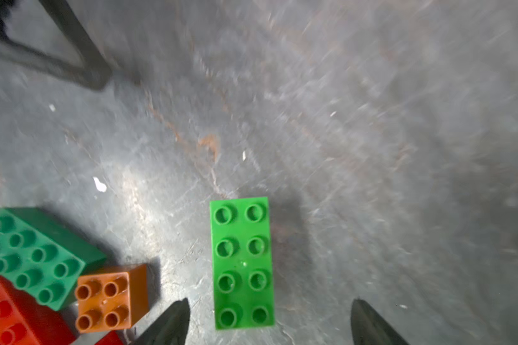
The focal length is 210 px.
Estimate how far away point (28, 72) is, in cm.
15.9
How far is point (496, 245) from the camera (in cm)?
15.4
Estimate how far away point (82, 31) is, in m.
0.122
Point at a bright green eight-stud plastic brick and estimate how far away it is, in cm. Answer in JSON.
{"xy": [242, 263], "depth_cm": 11.5}
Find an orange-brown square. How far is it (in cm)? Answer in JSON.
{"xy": [110, 298], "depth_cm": 13.1}
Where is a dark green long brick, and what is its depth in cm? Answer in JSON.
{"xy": [35, 254], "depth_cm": 13.0}
